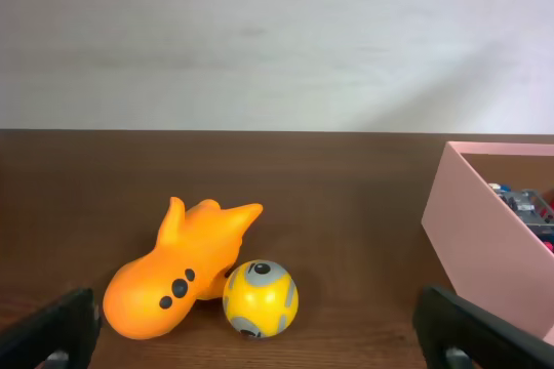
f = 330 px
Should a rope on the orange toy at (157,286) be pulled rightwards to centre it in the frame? Yes.
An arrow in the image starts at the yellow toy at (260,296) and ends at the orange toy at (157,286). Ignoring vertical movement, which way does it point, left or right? Left.
